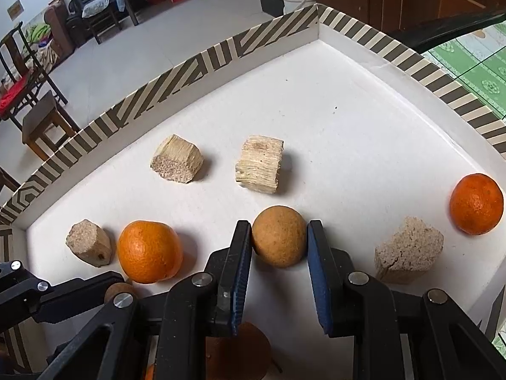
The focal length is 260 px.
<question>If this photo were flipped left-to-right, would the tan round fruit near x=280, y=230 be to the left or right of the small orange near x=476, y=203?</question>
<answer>right</answer>
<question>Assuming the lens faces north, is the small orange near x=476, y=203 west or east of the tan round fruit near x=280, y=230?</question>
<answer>east</answer>
